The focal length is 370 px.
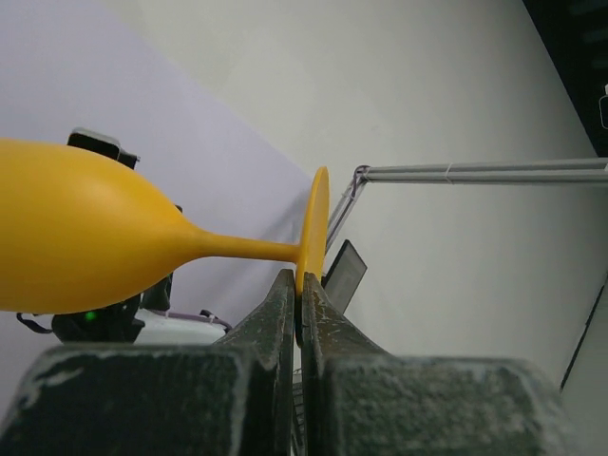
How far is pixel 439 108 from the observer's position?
1281mm

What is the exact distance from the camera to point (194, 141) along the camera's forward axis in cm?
84.6

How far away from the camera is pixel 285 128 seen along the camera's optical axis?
979mm

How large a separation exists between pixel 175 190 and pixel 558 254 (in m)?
1.931

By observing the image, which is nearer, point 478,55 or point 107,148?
point 107,148

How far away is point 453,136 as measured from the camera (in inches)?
52.68

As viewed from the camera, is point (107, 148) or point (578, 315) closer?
point (107, 148)

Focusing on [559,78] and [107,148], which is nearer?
[107,148]

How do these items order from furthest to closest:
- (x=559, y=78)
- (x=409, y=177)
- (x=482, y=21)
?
(x=559, y=78)
(x=482, y=21)
(x=409, y=177)

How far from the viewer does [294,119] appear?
38.88 inches

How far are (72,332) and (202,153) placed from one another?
21.84 inches

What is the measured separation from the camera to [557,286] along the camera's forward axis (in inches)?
75.99

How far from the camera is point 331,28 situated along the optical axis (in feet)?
3.335

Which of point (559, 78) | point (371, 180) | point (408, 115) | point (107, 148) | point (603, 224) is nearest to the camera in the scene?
point (107, 148)

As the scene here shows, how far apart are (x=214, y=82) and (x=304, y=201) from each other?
0.379 meters

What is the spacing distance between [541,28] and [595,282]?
1508 mm

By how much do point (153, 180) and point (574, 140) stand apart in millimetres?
1973

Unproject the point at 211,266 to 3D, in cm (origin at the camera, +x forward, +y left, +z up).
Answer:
(90.0, 22.2, -8.7)

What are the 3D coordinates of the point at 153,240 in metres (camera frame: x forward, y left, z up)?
(0.152, 0.061, -0.004)

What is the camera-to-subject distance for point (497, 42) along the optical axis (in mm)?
1410

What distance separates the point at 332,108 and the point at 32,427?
1.085 meters

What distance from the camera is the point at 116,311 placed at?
38.8 cm

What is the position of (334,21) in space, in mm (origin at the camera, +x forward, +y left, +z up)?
(1021, -88, 579)
